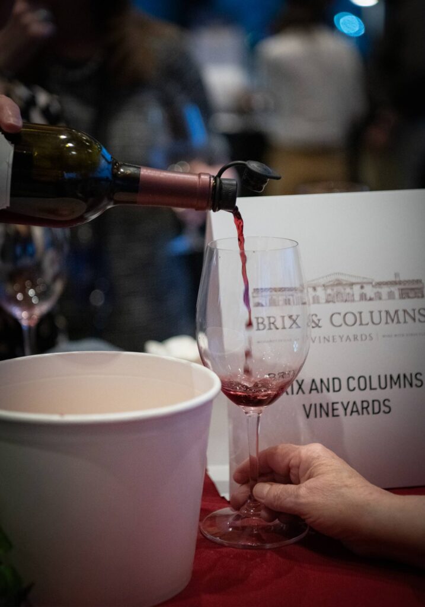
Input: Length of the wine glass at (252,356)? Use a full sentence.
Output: Based on the photo, the length of the wine glass at (252,356) is estimated at 206 mm.
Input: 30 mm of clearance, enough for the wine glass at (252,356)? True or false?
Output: False
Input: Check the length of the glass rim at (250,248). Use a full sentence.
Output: The actual length of the glass rim at (250,248) is close to 65 mm.
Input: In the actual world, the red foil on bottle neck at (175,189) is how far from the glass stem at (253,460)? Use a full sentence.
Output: Measured point to point, the red foil on bottle neck at (175,189) and the glass stem at (253,460) are 192 mm apart.
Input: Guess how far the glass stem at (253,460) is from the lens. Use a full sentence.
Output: In this image, the depth of the glass stem at (253,460) is roughly 665 mm.
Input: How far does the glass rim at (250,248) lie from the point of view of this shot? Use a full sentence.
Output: Seen from the camera, the glass rim at (250,248) lies at a depth of 688 mm.
